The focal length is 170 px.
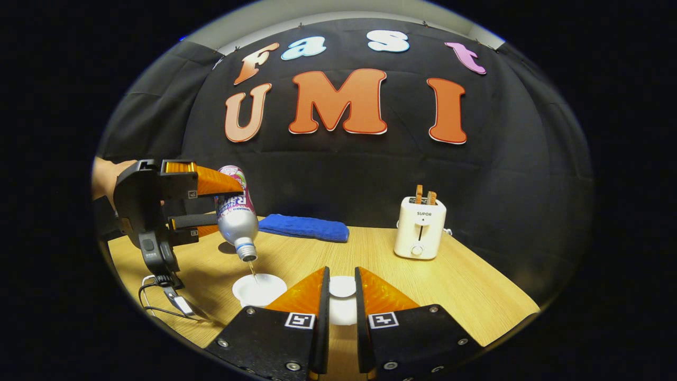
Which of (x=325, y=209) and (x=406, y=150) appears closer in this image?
(x=406, y=150)

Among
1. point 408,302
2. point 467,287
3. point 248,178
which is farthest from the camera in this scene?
point 248,178

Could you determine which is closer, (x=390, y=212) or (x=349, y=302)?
(x=349, y=302)

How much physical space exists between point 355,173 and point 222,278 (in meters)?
0.58

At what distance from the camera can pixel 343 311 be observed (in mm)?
88

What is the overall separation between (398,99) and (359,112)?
6.38 inches

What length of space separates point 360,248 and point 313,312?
45.1 centimetres

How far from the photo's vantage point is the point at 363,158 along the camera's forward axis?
613 mm

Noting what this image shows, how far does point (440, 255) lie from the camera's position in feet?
1.34

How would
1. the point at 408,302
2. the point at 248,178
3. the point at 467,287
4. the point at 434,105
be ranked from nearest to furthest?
the point at 408,302
the point at 467,287
the point at 434,105
the point at 248,178

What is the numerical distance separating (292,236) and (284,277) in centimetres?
25.7

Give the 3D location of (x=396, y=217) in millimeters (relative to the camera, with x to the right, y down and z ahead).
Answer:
(227, 102, 648)

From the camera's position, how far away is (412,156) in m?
0.56

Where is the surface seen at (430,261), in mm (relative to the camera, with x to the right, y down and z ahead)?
(252, 208, 387)

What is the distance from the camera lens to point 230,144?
28.28 inches

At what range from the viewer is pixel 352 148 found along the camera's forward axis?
61.3cm

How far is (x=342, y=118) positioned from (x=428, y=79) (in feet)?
1.33

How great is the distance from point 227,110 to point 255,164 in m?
0.43

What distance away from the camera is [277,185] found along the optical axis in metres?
0.72

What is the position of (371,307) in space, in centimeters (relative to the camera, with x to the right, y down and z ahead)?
(1.9, 7.8, 8.1)

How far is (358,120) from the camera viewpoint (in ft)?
1.89

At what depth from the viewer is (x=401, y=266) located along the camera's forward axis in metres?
0.38

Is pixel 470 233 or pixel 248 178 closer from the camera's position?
pixel 470 233
